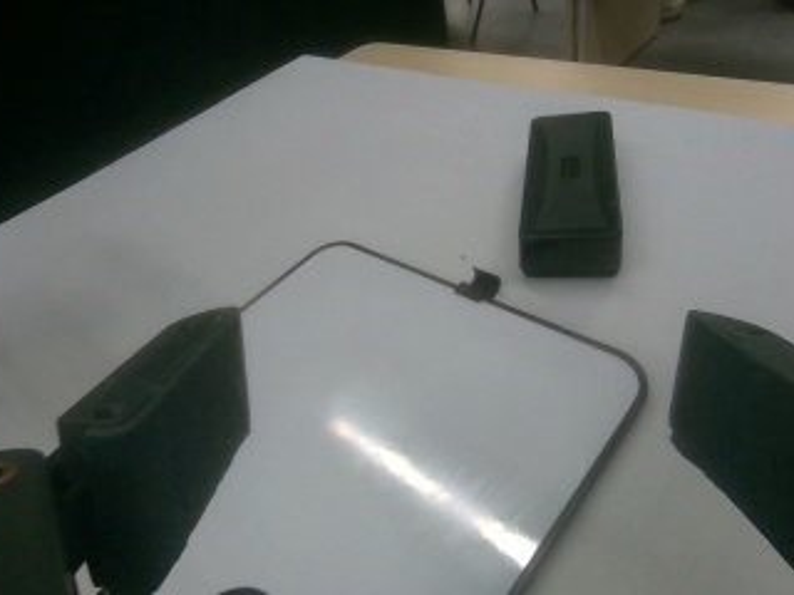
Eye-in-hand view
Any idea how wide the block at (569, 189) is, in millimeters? Roughly 48 mm.
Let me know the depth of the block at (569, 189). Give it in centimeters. The block at (569, 189) sits about 28.8 cm away.
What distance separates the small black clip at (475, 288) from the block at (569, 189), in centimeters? I get 7.4 cm.
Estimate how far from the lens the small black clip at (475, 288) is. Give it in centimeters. It's roughly 28.2 cm from the lens.
